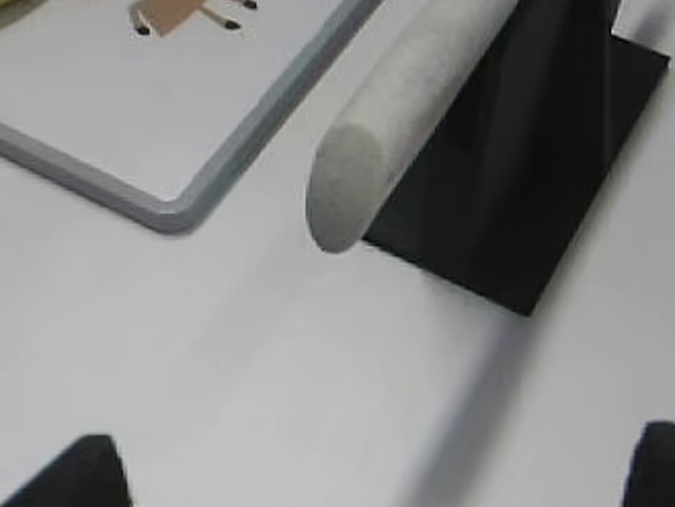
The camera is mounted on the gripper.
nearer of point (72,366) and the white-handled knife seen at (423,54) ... the white-handled knife seen at (423,54)
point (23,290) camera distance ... 38.8 cm
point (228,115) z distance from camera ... 43.1 cm
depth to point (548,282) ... 39.1 cm
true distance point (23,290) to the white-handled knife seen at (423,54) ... 20.6 cm
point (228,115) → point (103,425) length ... 14.4 cm
